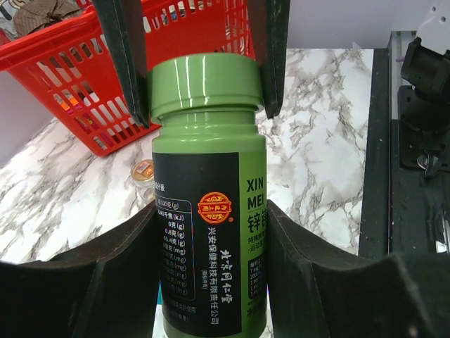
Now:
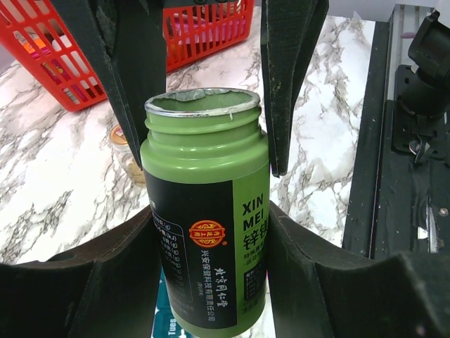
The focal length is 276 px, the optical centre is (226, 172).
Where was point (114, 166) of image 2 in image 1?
[138, 202]
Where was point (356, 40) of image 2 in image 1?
[357, 68]
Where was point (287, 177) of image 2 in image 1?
[297, 200]
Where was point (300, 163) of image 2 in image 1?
[310, 186]
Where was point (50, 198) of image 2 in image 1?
[82, 235]
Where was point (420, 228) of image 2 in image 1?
[437, 242]
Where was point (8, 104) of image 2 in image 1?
[47, 155]
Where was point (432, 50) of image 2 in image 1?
[422, 70]
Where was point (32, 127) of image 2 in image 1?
[67, 172]
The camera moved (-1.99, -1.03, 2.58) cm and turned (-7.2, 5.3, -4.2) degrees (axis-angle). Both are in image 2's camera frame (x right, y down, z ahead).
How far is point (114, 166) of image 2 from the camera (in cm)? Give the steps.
In image 1: (138, 202)
Lens distortion: small
Corrected for the turn = (138, 202) rotated by (7.2, -5.3, 4.2) degrees = (109, 160)
Shift in y = 160 − 166 = -6 px, too small to triangulate
Estimated depth ≈ 41.8 cm
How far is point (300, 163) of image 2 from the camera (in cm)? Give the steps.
In image 1: (310, 186)
Lens distortion: small
Corrected for the turn = (310, 186) rotated by (7.2, -5.3, 4.2) degrees = (283, 156)
Shift in x = 283 − 300 = -17 px
Pixels from centre = 283 − 226 = 57 px
Depth = (focal length × move right − pixels from centre × move ahead) ÷ shift = (276 × (-1.99) − 57 × 2.58) ÷ (-17) = (-549.24 − 147.06) ÷ (-17) = -696.3 ÷ (-17) = 41.0 cm
